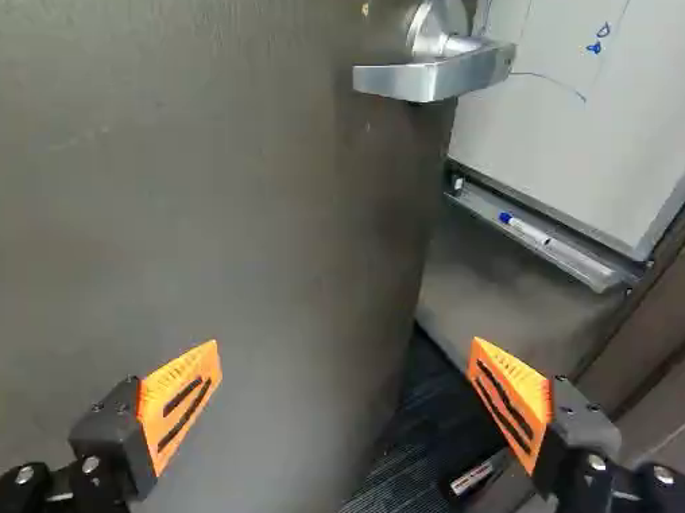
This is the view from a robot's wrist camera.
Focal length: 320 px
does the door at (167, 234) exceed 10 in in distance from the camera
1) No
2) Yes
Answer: 1
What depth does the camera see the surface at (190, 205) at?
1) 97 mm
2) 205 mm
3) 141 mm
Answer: 2
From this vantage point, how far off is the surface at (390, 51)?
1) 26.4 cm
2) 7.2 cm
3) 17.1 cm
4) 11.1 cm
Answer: 1
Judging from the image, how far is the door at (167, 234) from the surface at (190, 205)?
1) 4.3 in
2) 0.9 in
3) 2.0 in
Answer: 2
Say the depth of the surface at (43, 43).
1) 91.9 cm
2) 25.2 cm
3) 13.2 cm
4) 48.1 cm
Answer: 3
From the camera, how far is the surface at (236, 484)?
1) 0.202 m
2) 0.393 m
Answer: 2
